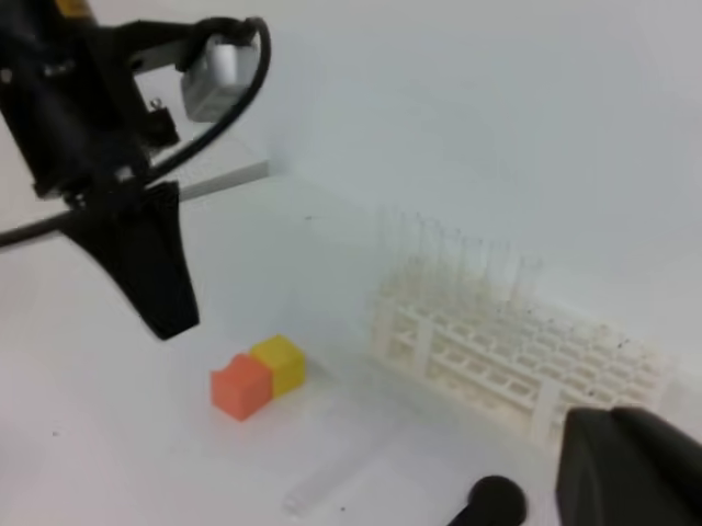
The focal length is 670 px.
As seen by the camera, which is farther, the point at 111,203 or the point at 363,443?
the point at 363,443

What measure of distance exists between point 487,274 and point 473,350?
2.71 inches

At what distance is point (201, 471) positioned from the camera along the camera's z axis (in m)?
0.51

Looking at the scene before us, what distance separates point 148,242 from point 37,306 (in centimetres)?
39.3

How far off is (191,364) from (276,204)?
36.5 centimetres

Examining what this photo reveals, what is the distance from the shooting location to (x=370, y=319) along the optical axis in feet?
2.08

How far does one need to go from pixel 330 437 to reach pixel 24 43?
1.196 ft

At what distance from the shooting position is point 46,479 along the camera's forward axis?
499mm

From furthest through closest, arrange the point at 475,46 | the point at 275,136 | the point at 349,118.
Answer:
the point at 275,136
the point at 349,118
the point at 475,46

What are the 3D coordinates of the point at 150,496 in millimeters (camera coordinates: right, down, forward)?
(-138, 157, 491)

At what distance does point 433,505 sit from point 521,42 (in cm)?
46.4

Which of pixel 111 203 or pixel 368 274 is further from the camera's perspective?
pixel 368 274

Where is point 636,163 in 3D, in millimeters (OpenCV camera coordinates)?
(281, -112, 636)

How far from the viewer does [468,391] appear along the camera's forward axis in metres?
0.59

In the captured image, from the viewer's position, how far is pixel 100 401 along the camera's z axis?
0.57 metres

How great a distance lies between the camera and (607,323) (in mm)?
710

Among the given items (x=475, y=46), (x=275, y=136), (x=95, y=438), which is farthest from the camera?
(x=275, y=136)

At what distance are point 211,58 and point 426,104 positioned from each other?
485 millimetres

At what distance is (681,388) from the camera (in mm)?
632

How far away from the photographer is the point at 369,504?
498 millimetres

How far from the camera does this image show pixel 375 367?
634 millimetres

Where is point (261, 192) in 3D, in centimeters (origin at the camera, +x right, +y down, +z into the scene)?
(-11.2, -13.0, 96.5)

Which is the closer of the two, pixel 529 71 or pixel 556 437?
pixel 556 437
